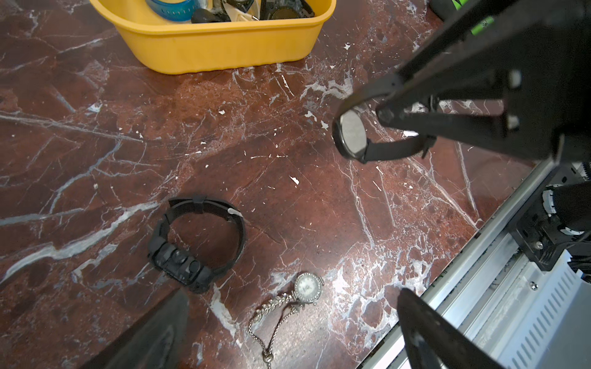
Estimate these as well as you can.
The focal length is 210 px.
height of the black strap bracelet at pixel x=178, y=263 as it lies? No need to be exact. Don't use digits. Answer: Five centimetres
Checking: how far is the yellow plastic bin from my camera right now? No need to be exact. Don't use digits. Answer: Twenty centimetres
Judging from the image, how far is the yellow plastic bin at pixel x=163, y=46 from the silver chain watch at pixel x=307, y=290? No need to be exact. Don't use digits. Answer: Twenty-six centimetres
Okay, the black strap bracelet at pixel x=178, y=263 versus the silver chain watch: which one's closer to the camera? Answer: The black strap bracelet
